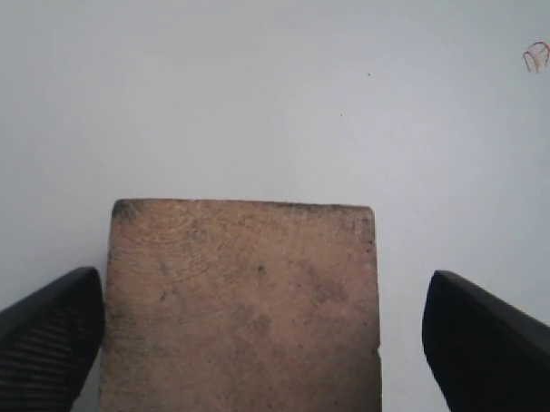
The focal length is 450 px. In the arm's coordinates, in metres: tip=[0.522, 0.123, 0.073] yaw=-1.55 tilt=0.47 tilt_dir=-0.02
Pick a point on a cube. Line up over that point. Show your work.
Cube: at (240, 318)
Where the gripper would land: (263, 321)
Error right in the image ≈ -0.006 m
Error up in the image ≈ 0.001 m
Image right, in the arm's axes = (cos(yaw), sin(yaw)) = (cos(-1.55), sin(-1.55)) = (0.021, -1.000)
Image up, in the arm's axes = (-sin(yaw), cos(yaw)) = (1.000, 0.021)
Move = error right × image right + error up × image up = -0.006 × (0.021, -1.000) + 0.001 × (1.000, 0.021) = (0.001, 0.006) m
New position = tip + move = (0.522, 0.123) + (0.001, 0.006) = (0.523, 0.129) m
Length of the move = √(0.001² + 0.006²) = 0.006 m
Lined up already (within 0.02 m)? 0.006 < 0.02, so yes
